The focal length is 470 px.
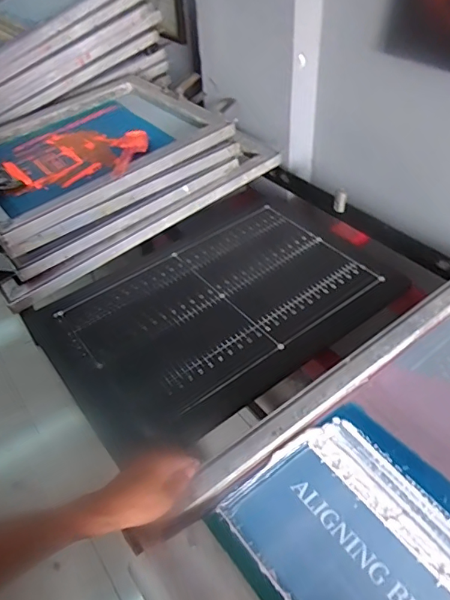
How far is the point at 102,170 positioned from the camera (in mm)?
923

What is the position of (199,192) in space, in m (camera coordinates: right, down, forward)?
(-0.054, -0.226, 0.996)

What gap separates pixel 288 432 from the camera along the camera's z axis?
25.21 inches

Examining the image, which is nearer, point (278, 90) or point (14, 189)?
point (14, 189)

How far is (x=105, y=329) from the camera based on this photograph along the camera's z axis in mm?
824

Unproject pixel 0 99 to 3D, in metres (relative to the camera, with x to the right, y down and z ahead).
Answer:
(-0.507, -0.453, 1.069)

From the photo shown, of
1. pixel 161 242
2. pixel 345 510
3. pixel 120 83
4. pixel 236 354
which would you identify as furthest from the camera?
pixel 120 83

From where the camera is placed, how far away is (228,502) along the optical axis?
59.2 cm

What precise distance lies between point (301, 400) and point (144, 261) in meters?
0.440

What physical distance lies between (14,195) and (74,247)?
0.163 m

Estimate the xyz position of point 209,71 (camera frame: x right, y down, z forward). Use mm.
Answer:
(-39, -585, 1211)

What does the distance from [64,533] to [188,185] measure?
694 mm

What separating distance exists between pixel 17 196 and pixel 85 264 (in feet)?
0.622

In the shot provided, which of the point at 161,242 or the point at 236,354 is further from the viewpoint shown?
the point at 161,242

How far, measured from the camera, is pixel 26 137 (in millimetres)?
1066

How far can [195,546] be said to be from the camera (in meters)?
0.536

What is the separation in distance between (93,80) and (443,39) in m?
0.801

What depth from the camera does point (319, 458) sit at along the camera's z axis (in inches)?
24.72

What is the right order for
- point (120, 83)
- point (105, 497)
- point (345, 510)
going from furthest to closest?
point (120, 83) > point (345, 510) > point (105, 497)

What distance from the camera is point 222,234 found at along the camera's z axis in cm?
99.8

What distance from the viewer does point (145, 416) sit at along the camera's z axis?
27.76 inches

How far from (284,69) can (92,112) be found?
48.9 cm

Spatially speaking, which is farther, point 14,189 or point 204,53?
point 204,53
